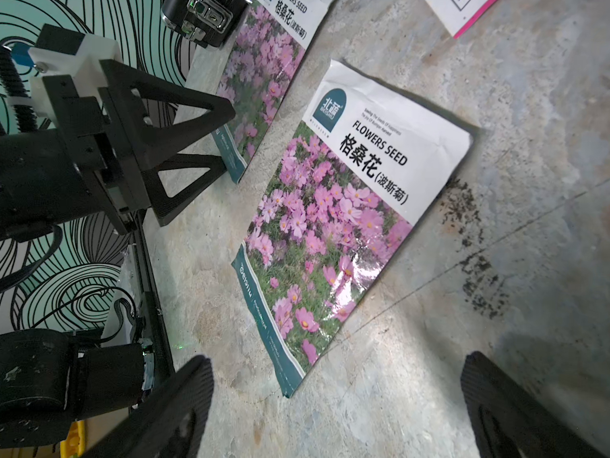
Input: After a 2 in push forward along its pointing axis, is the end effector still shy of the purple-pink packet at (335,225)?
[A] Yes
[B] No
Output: A
